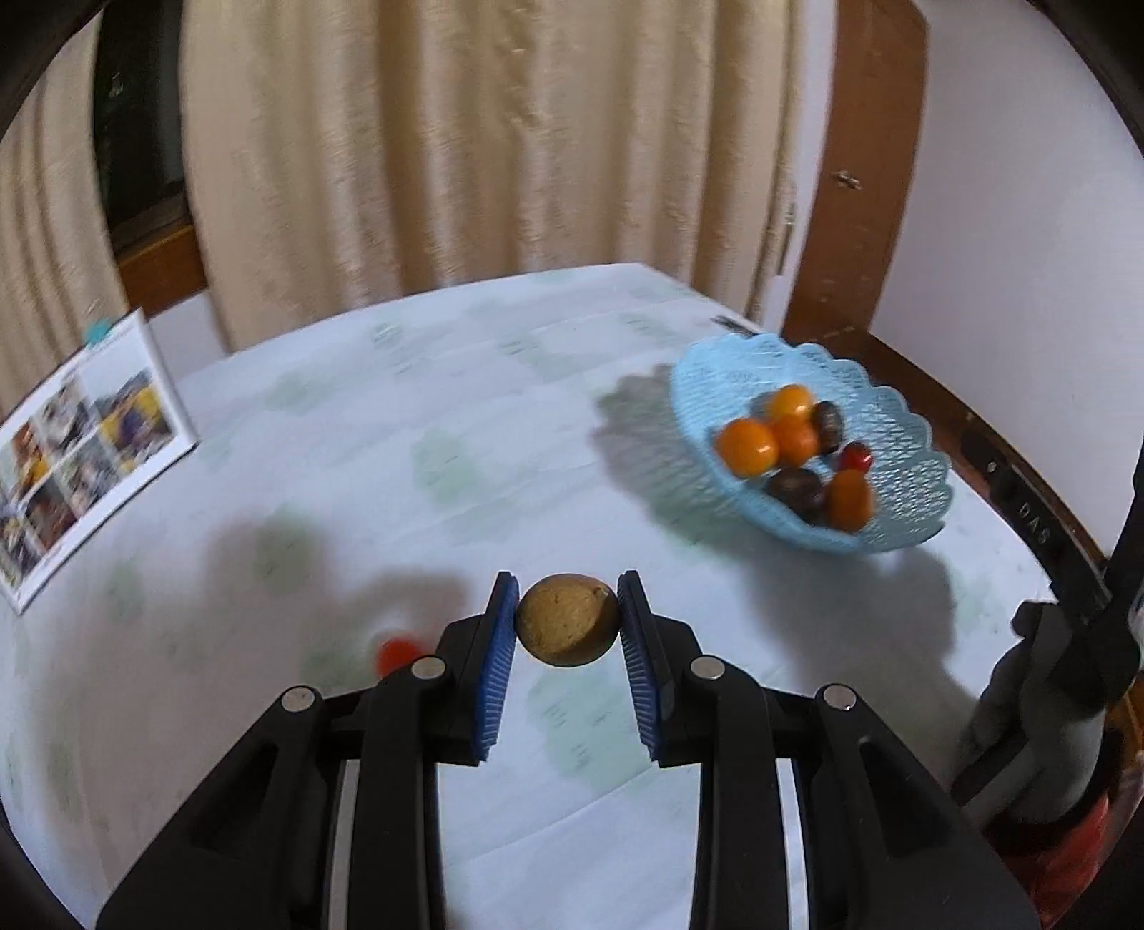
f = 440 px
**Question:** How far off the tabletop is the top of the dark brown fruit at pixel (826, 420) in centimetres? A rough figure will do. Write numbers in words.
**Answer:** four centimetres

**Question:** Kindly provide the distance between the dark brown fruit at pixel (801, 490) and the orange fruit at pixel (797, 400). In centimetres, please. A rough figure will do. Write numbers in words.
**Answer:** nine centimetres

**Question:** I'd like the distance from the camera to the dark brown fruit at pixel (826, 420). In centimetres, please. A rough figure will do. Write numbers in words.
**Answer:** twenty-nine centimetres

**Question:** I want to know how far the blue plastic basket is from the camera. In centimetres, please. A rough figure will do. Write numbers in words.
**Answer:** thirty-two centimetres

